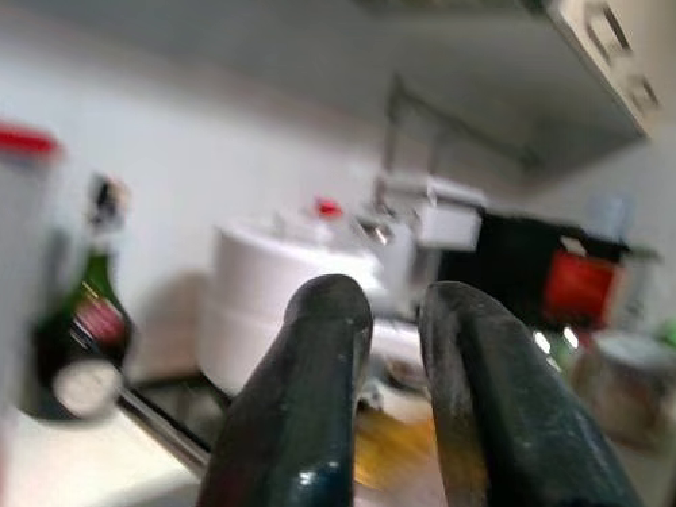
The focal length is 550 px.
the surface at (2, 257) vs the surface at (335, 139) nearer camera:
The surface at (2, 257).
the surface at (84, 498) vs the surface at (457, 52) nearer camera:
The surface at (84, 498).
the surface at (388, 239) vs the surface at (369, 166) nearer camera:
The surface at (388, 239).
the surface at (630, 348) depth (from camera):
87.7 centimetres.
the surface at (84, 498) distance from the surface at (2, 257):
22.5 centimetres.
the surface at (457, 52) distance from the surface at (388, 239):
41.3 centimetres.
